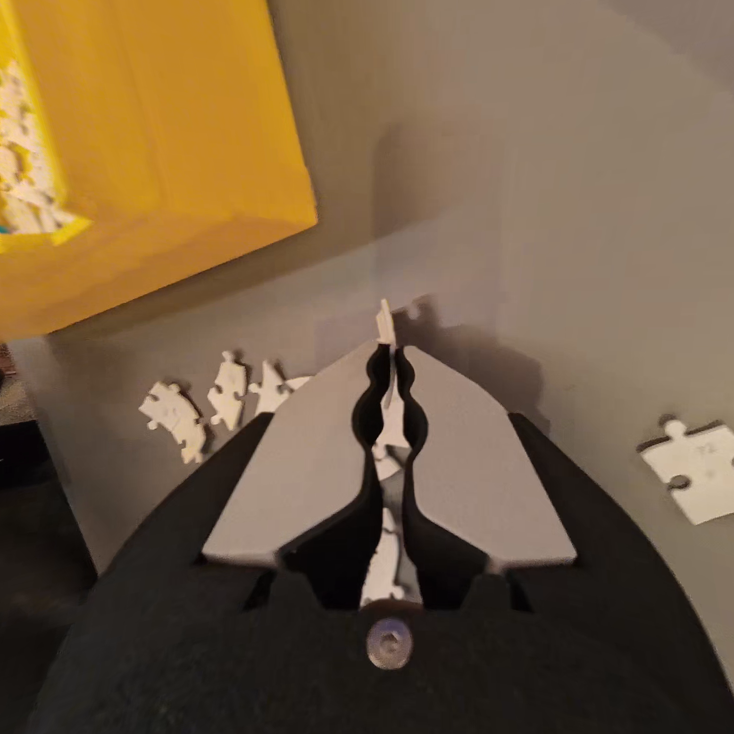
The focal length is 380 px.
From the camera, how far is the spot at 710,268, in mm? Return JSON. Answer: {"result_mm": 107}
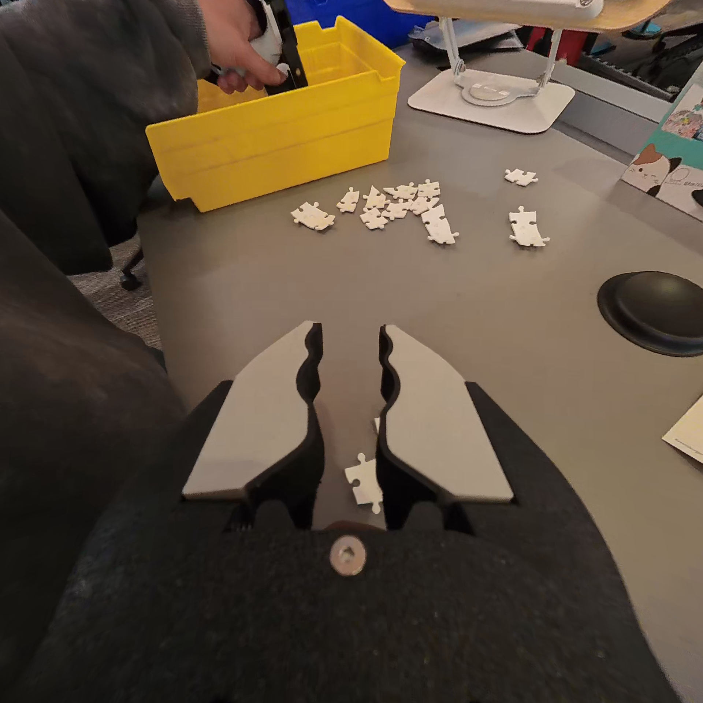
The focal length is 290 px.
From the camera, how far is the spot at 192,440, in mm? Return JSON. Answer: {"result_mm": 73}
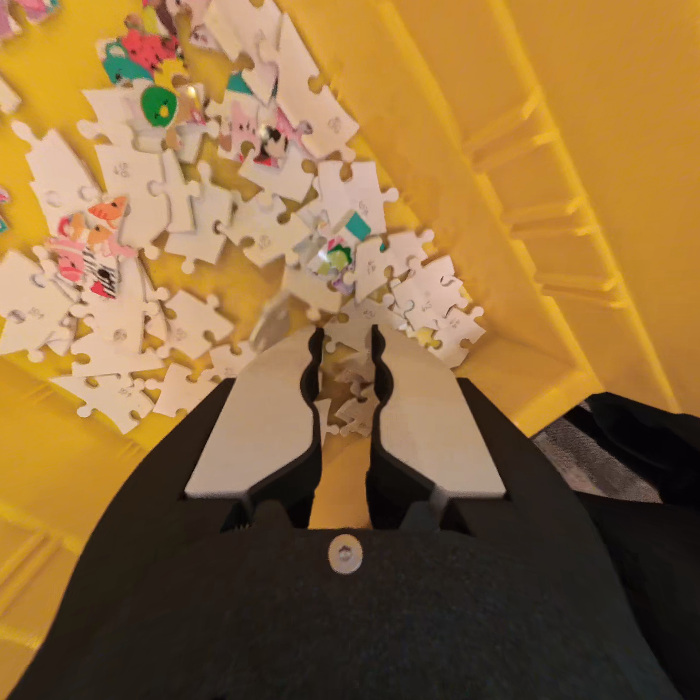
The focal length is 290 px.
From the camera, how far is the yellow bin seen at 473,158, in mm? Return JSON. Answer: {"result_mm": 81}
